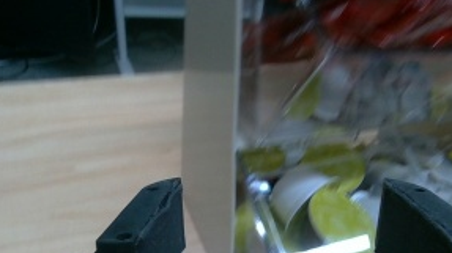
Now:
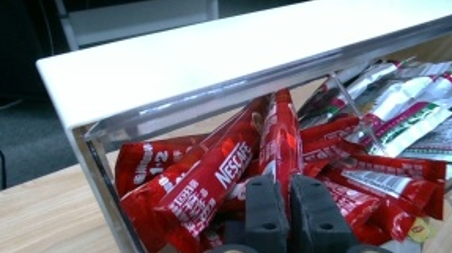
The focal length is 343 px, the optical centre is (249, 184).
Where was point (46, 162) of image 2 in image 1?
hidden
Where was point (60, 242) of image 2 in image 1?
[106, 130]
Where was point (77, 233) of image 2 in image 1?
[123, 126]
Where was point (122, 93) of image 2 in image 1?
out of view
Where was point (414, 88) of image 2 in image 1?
out of view
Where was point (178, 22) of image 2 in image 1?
hidden
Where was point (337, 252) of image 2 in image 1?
on the gripper
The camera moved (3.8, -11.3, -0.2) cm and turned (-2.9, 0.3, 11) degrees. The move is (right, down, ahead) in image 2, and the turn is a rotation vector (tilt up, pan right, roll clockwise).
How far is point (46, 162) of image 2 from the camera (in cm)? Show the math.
In image 1: hidden, so can't triangulate
Depth: about 142.9 cm
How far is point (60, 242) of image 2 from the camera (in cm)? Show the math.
In image 1: (106, 130)
Lens distortion: small
With the camera's turn undone = (106, 130) rotated by (2.9, -0.3, -11) degrees = (93, 141)
Disparity in y = 141 - 242 = -101 px
Pixels from centre = 141 - 184 = -43 px
Depth = (focal length * move down - pixels from centre * move ahead) / disparity = (343 * (-11.3) - (-43) * (-0.2)) / (-101) = (-3875.9 - 8.6) / (-101) = -3884.5 / (-101) = 38.5 cm
